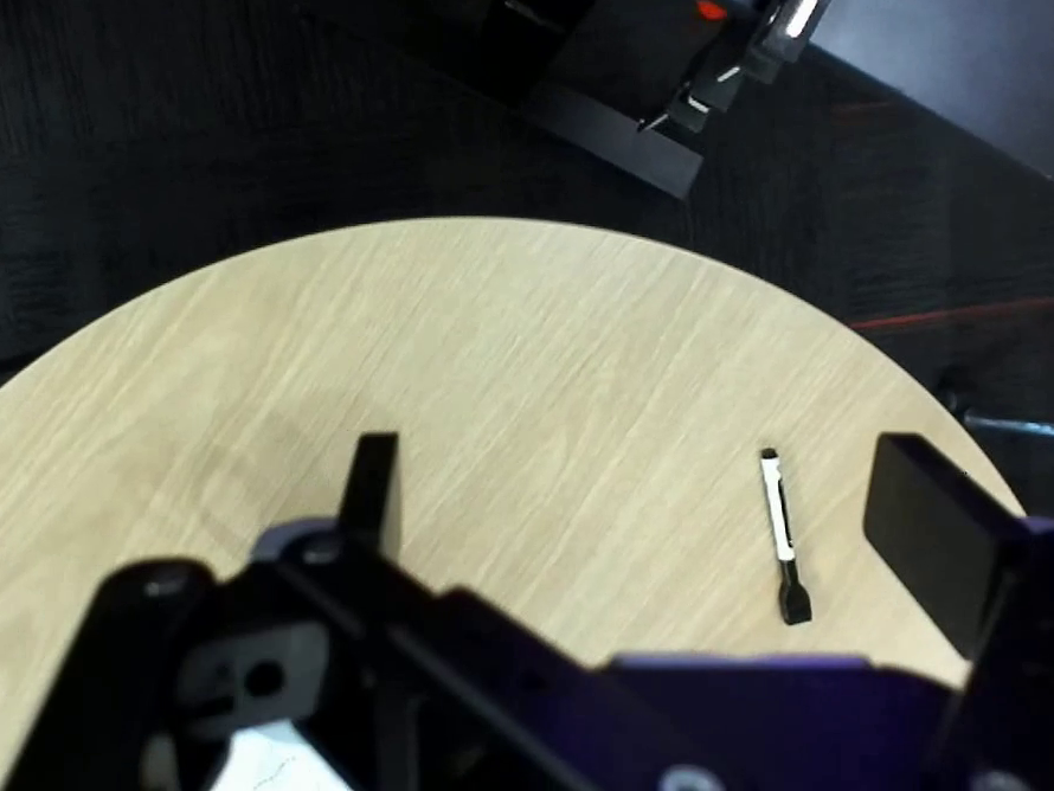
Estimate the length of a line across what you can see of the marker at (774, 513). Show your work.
Actual span ≈ 11.6 cm
Edge pixels: (761, 454), (798, 622)
Span in pixels = √((798 − 761)² + (622 − 454)²) = 172 px
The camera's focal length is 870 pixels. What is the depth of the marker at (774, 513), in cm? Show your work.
Distance = focal length × actual span ÷ span in pixels = 870 × 11.6 ÷ 172 = 58.7 cm
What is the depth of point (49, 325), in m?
1.273
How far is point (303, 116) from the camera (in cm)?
125.1
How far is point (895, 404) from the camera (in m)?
0.576
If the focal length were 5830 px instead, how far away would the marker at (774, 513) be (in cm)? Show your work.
Distance = focal length × actual span ÷ span in pixels = 5830 × 11.6 ÷ 172 = 393.2 cm
